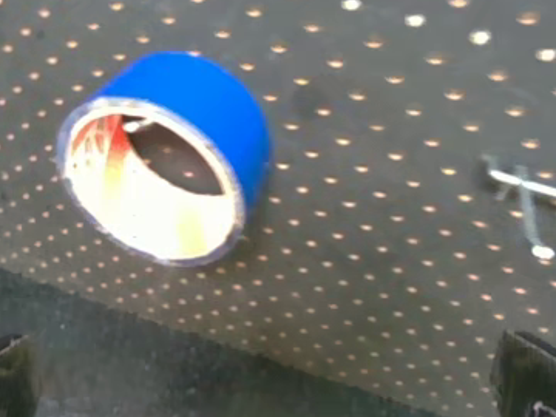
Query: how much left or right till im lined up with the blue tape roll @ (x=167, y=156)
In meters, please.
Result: left by 0.059 meters
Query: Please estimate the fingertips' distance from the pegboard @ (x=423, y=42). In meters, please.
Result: roughly 0.150 meters
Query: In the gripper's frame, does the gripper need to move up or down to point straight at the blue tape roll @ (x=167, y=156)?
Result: down
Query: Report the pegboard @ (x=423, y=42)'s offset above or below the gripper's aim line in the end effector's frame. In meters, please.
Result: up by 0.028 meters
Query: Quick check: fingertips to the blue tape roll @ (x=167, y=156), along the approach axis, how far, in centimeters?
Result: roughly 18.2 centimeters
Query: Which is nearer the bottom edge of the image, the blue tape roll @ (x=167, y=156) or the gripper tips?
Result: the gripper tips
